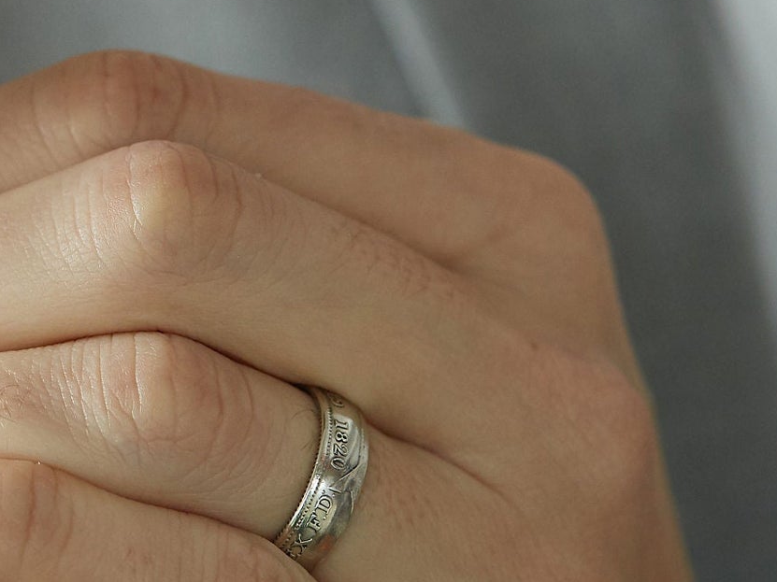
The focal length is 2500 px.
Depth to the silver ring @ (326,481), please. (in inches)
11.0 inches
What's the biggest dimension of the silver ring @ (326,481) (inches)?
0.7 inches
